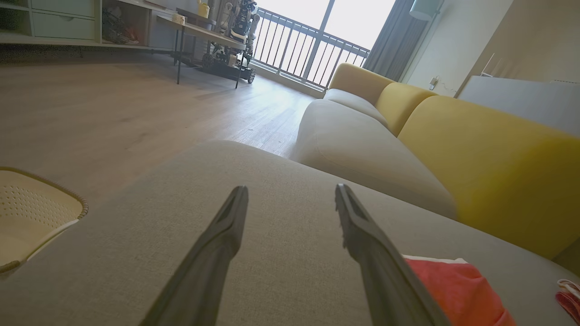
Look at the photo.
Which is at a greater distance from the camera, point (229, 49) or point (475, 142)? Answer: point (229, 49)
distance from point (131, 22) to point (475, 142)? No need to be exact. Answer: ~8 ft
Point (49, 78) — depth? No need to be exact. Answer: ~4 ft
